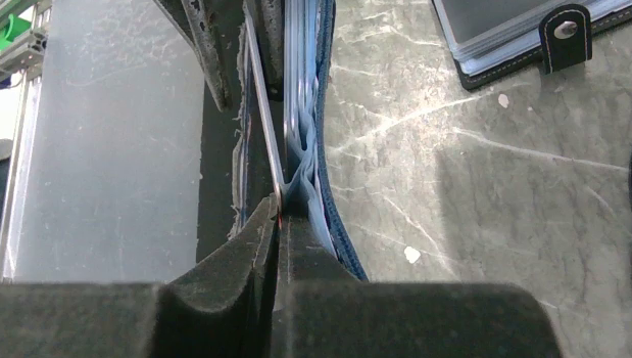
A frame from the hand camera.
Depth of the card holder @ (307, 106) from the viewer? (Unit: centimeters) Just the number. 12.5
How much farther from the camera is the spot at pixel (204, 97) than the spot at pixel (449, 206)? (Unit: centimeters) Just the number. 14.1
does the spot at pixel (551, 183) exceed 13 cm in distance from the camera
Reply YES or NO. YES.
For this image, determine the depth of the spot at pixel (78, 20). (Unit: centimeters) Just the number. 60.3
How far does the spot at pixel (473, 1) lie from the point of view of this shot? (Unit: centimeters) Just the number. 26.4
